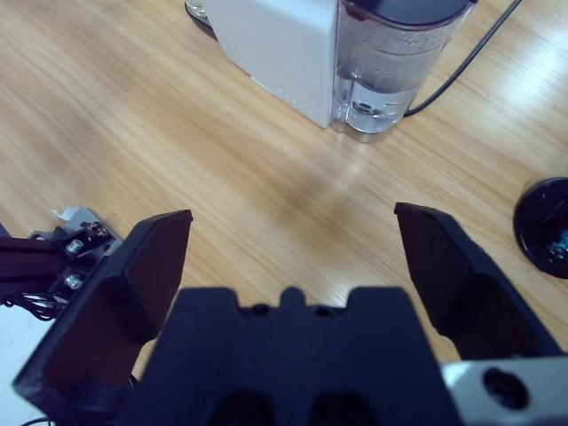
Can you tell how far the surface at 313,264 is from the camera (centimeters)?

I'd estimate 30.8 centimeters.

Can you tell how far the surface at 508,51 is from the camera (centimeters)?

I'd estimate 31.5 centimeters.

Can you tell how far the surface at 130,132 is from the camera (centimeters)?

I'd estimate 35.8 centimeters.

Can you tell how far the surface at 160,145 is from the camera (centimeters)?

I'd estimate 35.1 centimeters.

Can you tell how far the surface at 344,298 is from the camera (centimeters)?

I'd estimate 29.9 centimeters.

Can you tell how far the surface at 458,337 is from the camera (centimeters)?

I'd estimate 8.6 centimeters.

